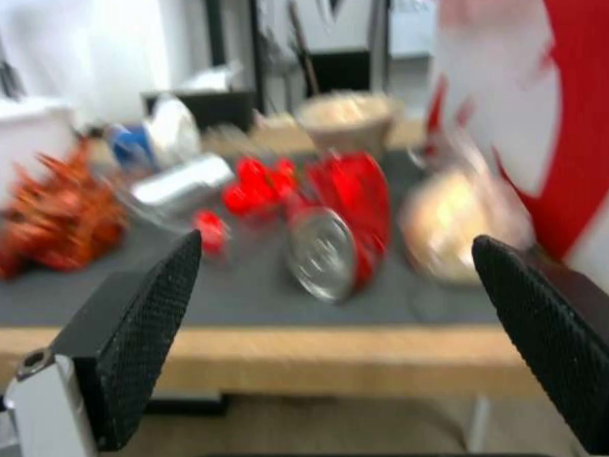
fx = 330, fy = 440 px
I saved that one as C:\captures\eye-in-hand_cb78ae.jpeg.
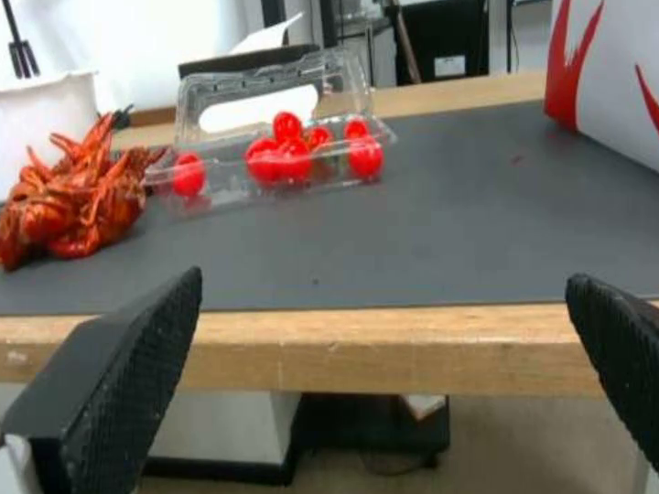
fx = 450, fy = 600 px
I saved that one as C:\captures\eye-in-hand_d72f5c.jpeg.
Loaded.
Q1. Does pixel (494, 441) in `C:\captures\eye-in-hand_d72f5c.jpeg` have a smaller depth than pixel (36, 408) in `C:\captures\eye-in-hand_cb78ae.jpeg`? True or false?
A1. false

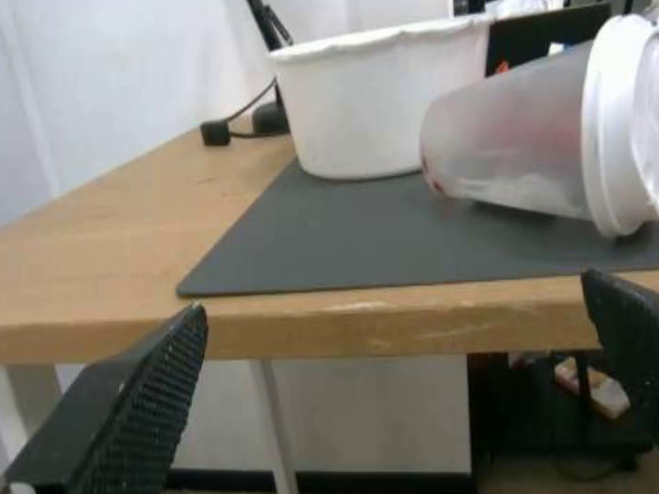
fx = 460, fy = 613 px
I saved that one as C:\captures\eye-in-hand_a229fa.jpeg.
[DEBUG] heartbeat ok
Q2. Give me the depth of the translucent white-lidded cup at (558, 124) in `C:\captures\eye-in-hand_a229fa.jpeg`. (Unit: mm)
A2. roughly 230 millimeters

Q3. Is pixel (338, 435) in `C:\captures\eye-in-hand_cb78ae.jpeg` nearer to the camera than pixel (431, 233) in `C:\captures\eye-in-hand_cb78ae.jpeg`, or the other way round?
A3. pixel (431, 233) in `C:\captures\eye-in-hand_cb78ae.jpeg`

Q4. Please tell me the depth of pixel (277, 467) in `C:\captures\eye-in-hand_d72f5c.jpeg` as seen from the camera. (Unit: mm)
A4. roughly 1168 millimeters

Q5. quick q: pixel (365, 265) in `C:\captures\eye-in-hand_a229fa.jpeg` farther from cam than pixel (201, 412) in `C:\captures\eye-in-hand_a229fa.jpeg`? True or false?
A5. false

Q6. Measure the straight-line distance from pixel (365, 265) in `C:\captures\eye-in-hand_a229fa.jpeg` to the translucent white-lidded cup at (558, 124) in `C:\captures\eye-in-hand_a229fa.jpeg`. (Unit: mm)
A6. roughly 123 millimeters

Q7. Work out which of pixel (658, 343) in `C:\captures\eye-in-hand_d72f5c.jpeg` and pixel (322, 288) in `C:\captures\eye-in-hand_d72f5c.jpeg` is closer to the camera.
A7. pixel (658, 343) in `C:\captures\eye-in-hand_d72f5c.jpeg`

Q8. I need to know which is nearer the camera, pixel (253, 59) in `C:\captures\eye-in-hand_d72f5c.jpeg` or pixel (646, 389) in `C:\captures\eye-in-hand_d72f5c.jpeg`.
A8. pixel (646, 389) in `C:\captures\eye-in-hand_d72f5c.jpeg`

